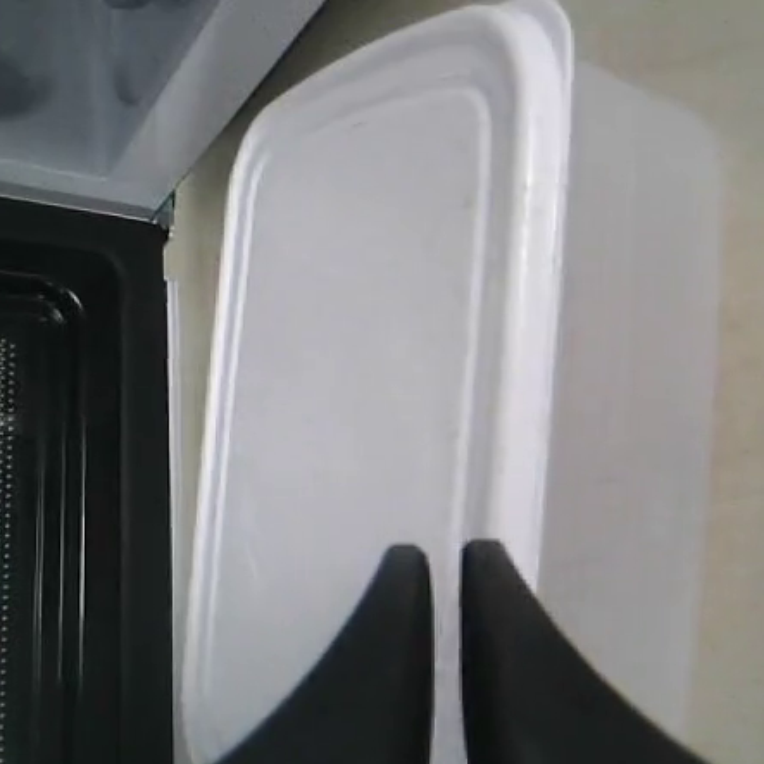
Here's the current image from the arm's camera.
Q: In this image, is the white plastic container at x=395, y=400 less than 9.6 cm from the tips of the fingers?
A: Yes
